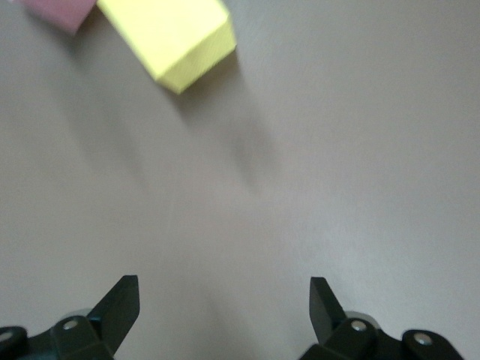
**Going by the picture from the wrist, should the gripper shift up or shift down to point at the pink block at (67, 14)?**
up

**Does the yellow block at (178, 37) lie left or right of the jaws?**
left

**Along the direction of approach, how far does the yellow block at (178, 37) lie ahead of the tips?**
~1.3 in

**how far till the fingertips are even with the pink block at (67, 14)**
~3.1 in

